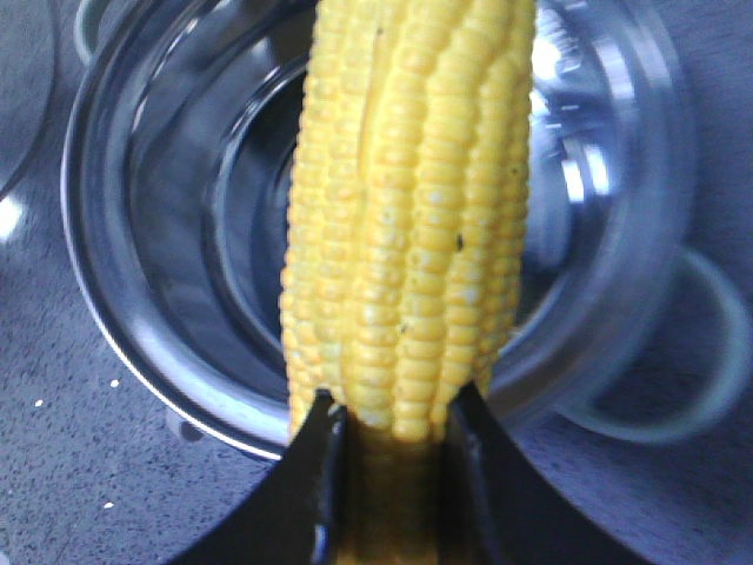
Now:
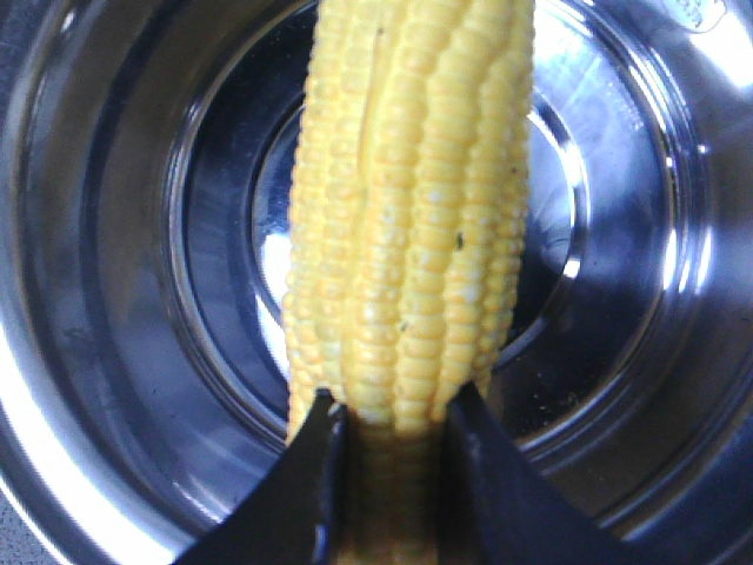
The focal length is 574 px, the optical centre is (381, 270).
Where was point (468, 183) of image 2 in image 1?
moved
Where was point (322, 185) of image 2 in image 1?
moved
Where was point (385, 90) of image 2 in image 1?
moved
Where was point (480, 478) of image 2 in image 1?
on the gripper
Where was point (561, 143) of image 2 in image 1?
hidden
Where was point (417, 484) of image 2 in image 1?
on the gripper
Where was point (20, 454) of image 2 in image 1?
[132, 335]
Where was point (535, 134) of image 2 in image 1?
hidden
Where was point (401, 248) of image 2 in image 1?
moved
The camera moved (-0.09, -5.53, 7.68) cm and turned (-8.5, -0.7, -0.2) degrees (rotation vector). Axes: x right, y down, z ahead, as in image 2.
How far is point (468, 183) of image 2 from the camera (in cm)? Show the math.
In image 1: it moved, so can't triangulate
Depth ≈ 8.9 cm
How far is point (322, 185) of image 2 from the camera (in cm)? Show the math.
In image 1: it moved, so can't triangulate
Depth ≈ 9.7 cm
